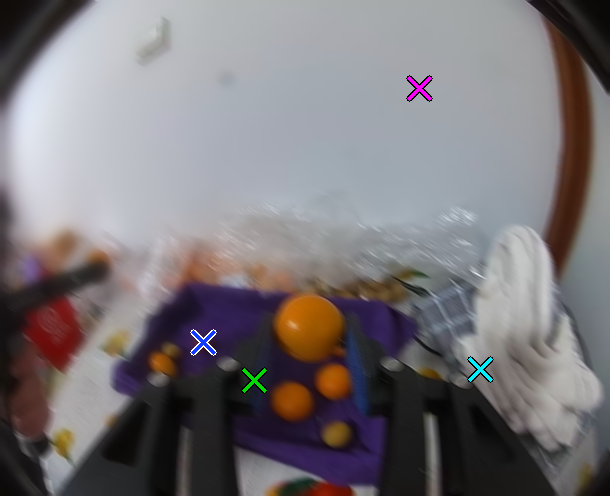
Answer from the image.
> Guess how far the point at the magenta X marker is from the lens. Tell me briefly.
9.7 in from the camera.
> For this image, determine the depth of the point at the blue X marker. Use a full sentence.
The camera is 11.1 in from the point at the blue X marker.
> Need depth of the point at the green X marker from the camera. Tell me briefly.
It's roughly 2.9 in from the lens.
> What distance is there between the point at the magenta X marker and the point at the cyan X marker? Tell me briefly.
About 14.6 in apart.
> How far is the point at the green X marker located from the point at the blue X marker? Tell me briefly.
It's about 9.9 in.
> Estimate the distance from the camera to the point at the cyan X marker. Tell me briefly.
Approximately 7.0 in.
